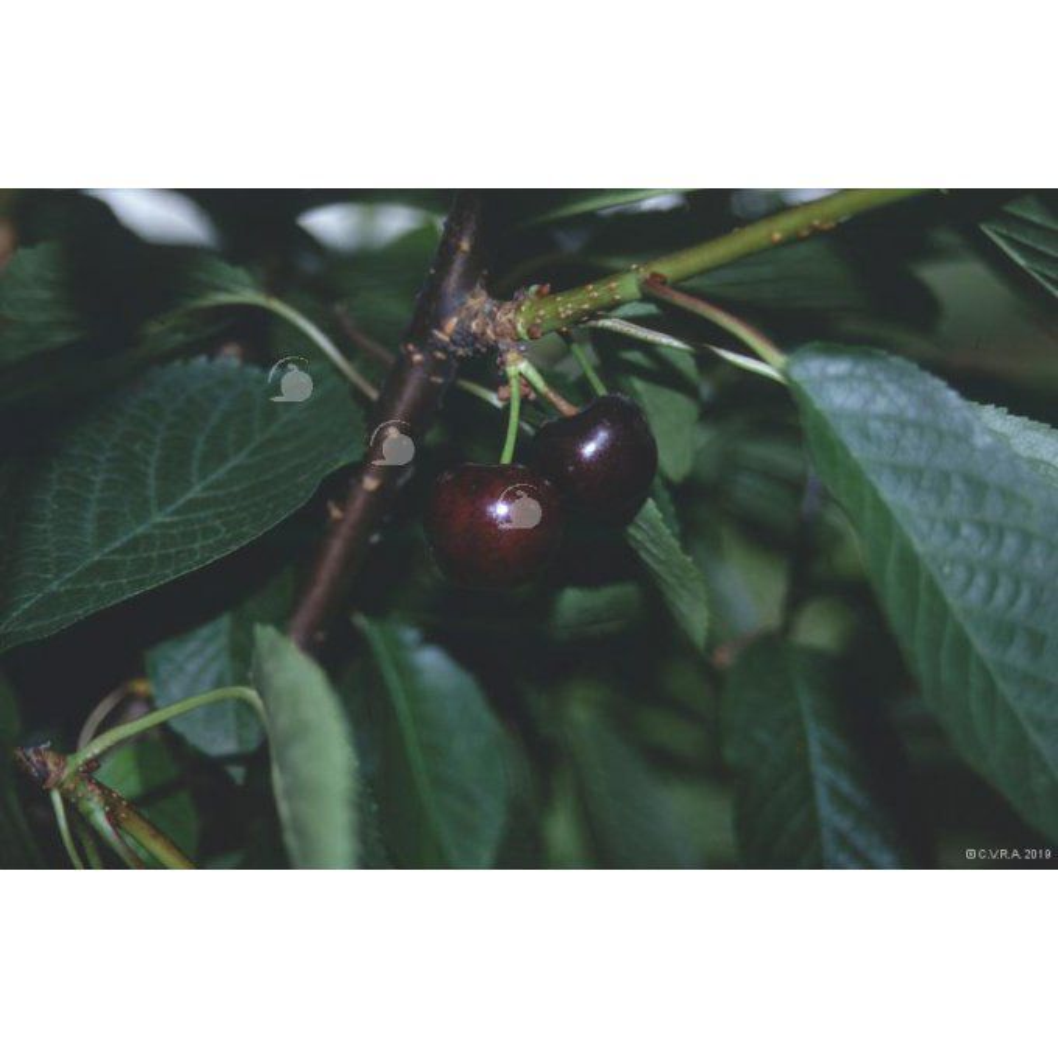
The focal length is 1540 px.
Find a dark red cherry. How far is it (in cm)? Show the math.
Position in the image: (493, 525)
Endpoints: (427, 531), (564, 518)
Size in pixels = sqrt((564 - 427)^2 + (531 - 518)^2) = 138 px
Actual size ≈ 2.2 cm
Distance = focal length * actual size / size in pixels = 1540 * 2.2 / 138 = 24.6 cm
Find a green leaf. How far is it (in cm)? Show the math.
Position in the image: (436, 756)
Endpoints: (408, 629), (461, 865)
Size in pixels = sqrt((461 - 408)^2 + (865 - 629)^2) = 242 px
Actual size ≈ 5.1 cm
Distance = focal length * actual size / size in pixels = 1540 * 5.1 / 242 = 32.5 cm
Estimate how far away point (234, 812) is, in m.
0.33
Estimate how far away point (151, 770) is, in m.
0.31
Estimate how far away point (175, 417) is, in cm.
29.1
